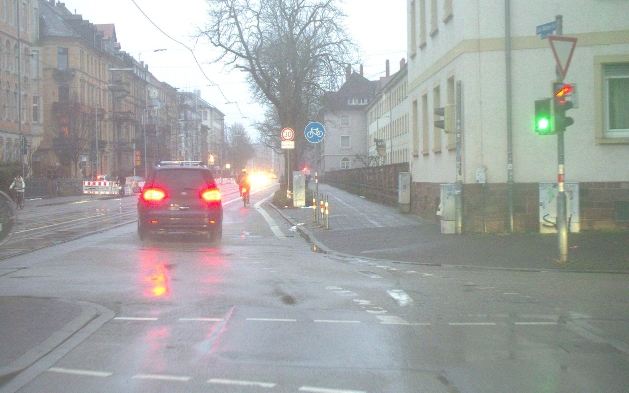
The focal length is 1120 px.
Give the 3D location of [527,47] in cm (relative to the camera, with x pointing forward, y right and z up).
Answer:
(2342, 449, 301)

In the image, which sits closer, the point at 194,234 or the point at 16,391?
the point at 16,391

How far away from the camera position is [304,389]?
323 inches

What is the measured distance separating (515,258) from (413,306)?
705cm

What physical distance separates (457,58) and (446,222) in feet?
14.6

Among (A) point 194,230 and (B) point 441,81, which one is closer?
(A) point 194,230

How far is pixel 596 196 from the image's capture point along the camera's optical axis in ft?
75.3

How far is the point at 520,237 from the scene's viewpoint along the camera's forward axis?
906 inches

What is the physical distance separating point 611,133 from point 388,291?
10016 millimetres

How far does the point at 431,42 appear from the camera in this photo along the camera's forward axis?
3186 centimetres

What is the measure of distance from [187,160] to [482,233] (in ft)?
22.6

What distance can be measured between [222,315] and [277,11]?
41624 mm

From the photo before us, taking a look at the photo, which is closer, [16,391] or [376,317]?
[16,391]

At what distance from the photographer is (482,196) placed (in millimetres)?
23751

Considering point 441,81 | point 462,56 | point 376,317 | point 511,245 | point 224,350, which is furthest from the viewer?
point 441,81

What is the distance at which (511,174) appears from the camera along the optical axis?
2363 centimetres

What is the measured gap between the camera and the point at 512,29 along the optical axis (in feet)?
77.3

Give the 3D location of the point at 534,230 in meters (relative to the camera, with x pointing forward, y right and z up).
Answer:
(23.33, 4.62, -0.78)

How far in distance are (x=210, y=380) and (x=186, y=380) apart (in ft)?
0.61

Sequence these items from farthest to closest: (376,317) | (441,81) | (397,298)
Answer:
1. (441,81)
2. (397,298)
3. (376,317)

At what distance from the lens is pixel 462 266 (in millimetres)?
19645

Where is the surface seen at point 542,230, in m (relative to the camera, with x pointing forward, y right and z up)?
(23.24, 4.76, -0.78)

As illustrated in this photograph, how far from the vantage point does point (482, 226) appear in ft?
78.3
